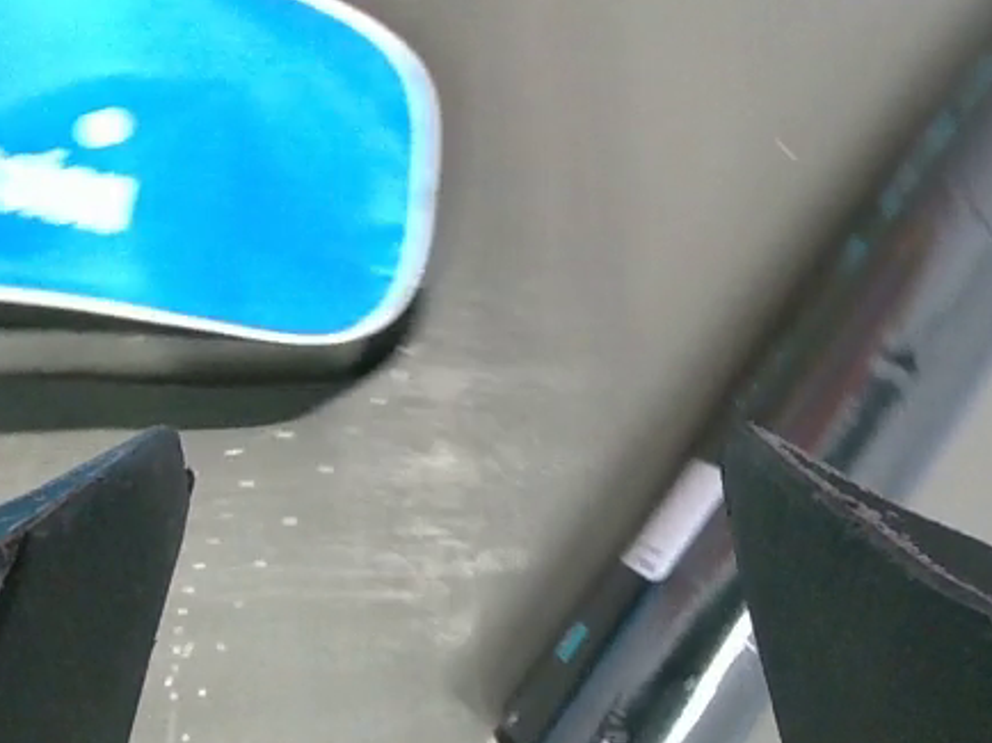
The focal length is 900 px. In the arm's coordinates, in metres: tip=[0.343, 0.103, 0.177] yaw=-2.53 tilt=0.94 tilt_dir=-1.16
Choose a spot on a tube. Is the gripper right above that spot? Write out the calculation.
Tube: at (892, 408)
Where the gripper would land: (340, 400)
Error right in the picture ≈ 0.186 m
Error up in the picture ≈ -0.002 m
Picture right, in the arm's axes = (cos(yaw), sin(yaw)) = (cos(-2.53), sin(-2.53)) = (-0.819, -0.574)
Picture up, in the arm's axes = (-sin(yaw), cos(yaw)) = (0.574, -0.819)
Move = error right * picture right + error up * picture up = 0.186 * (-0.819, -0.574) + (-0.002) * (0.574, -0.819) = (-0.153, -0.105) m
Goal = tip + move = (0.343, 0.103) + (-0.153, -0.105) = (0.190, -0.002) m
Length of the move = sqrt((-0.153)^2 + (-0.105)^2) = 0.186 m
Lined up (within 0.02 m)? 0.186 >= 0.02, so no
